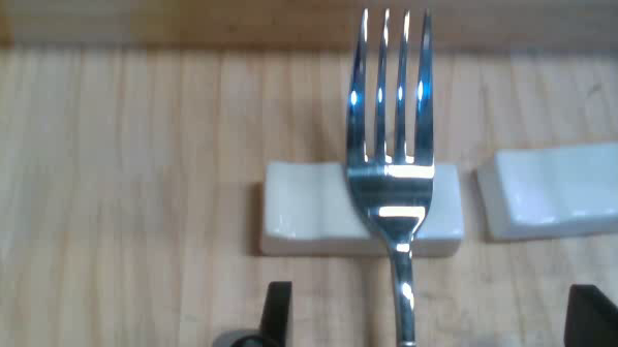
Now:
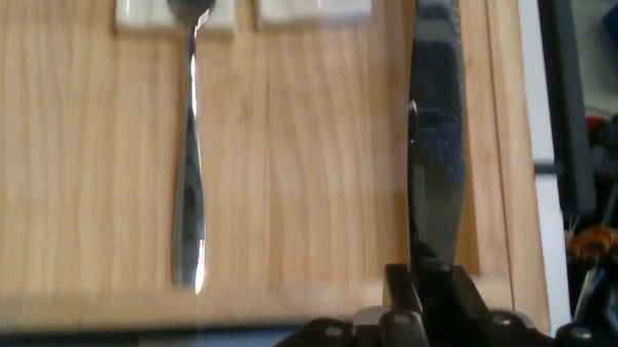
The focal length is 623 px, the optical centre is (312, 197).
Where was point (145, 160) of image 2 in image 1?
out of view
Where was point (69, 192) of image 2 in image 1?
out of view
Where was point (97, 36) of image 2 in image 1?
[224, 250]
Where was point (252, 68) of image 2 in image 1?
[491, 300]
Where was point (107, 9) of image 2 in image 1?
[240, 207]
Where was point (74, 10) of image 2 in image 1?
[185, 207]
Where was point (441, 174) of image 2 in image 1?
out of view
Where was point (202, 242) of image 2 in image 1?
out of view
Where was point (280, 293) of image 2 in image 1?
out of view
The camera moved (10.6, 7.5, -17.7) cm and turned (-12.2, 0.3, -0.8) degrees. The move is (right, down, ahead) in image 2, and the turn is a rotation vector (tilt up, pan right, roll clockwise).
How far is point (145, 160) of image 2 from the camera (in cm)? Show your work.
Same point in image 1: out of view, so can't triangulate
Depth by eye ≈ 39.7 cm
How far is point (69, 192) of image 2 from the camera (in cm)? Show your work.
Same point in image 1: out of view, so can't triangulate
Depth by eye ≈ 38.9 cm
